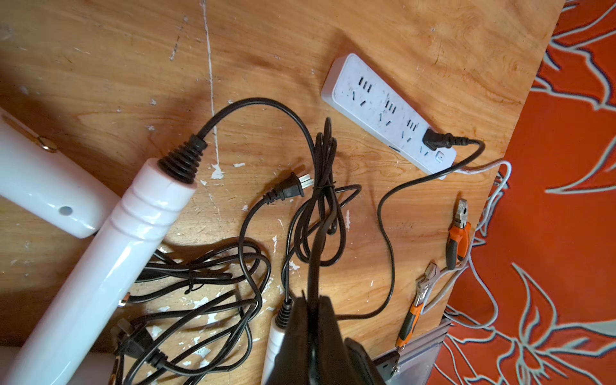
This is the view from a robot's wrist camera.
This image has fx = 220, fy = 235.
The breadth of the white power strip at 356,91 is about 5.1 centimeters.
